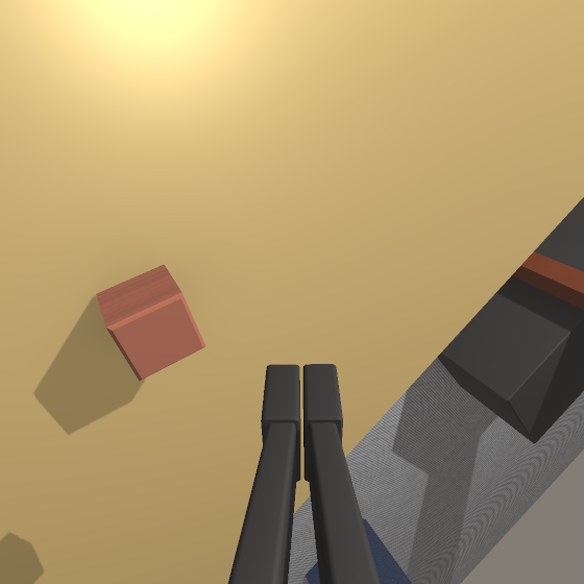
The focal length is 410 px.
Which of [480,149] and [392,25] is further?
[480,149]

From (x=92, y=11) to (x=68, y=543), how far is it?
0.243 m

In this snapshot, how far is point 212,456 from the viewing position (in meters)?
0.242

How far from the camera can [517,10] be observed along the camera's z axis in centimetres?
20.4

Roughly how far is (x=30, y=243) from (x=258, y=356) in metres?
0.119

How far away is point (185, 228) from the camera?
0.170m

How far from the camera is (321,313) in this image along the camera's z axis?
9.18 inches

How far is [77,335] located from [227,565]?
0.767ft

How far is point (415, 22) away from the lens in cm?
17.9

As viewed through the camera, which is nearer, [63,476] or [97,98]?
[97,98]

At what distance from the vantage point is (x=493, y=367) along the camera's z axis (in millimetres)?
1343

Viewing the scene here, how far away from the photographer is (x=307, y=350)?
241 millimetres

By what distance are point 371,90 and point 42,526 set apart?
26.0 cm

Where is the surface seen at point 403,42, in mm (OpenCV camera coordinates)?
(49, -109, 181)

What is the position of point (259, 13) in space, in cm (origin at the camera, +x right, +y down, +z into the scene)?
(-1.2, -9.9, 14.7)

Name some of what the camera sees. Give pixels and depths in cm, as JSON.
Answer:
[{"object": "cube", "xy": [150, 321], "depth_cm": 15.0}]

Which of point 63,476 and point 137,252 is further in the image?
point 63,476

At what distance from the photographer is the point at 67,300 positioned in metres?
0.160
